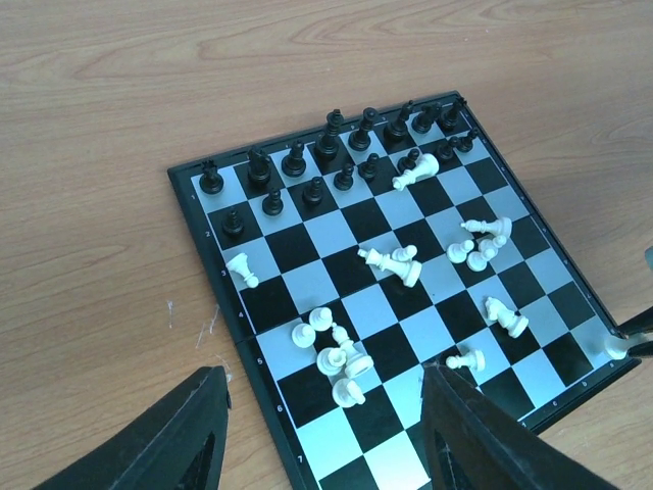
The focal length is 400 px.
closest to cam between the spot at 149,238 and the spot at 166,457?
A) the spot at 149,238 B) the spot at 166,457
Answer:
B
